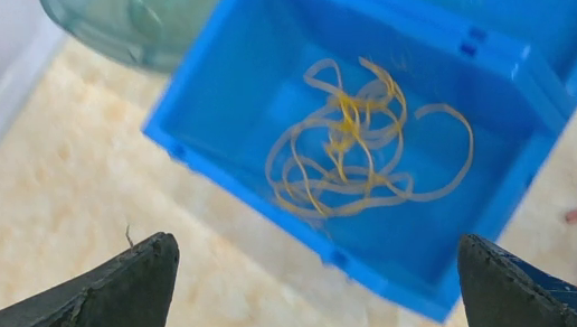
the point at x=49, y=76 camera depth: 22 inches
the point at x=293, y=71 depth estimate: 17 inches
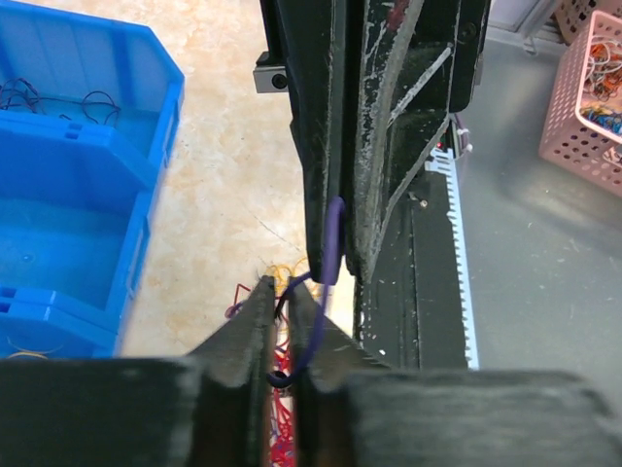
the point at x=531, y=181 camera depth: 24 inches
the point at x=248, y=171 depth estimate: 20 inches
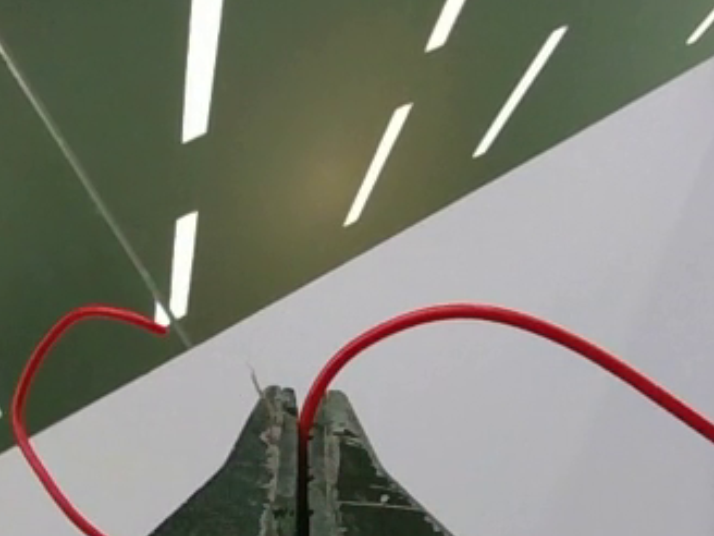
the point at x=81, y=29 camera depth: 32 inches
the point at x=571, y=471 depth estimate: 31 inches
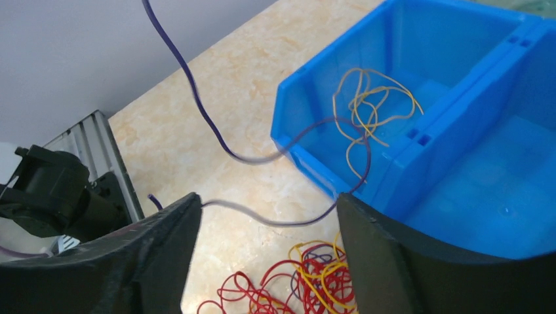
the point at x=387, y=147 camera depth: 14 inches
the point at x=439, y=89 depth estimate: 15 inches
